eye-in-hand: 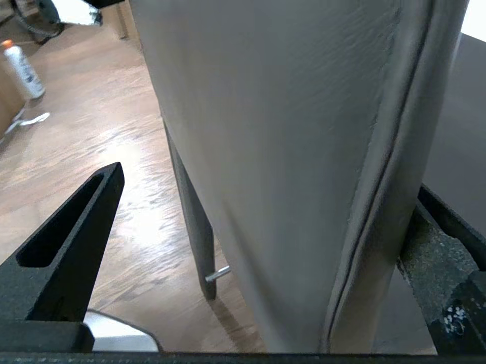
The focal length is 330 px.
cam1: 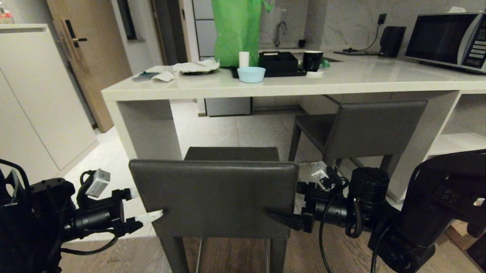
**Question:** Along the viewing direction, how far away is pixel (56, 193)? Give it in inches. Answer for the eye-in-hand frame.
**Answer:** 42.7 in

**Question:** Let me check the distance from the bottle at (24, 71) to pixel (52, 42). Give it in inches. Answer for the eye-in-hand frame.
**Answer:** 27.0 in

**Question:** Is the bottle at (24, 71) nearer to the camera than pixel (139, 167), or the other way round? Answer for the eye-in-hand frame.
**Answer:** pixel (139, 167)

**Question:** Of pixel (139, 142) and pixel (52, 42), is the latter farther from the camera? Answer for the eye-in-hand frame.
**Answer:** yes

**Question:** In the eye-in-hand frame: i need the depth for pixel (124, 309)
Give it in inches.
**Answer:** 31.5 in

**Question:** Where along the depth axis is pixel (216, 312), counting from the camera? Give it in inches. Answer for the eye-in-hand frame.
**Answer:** 30.4 in

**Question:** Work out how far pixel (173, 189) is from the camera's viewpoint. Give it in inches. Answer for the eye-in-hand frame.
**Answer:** 41.4 in

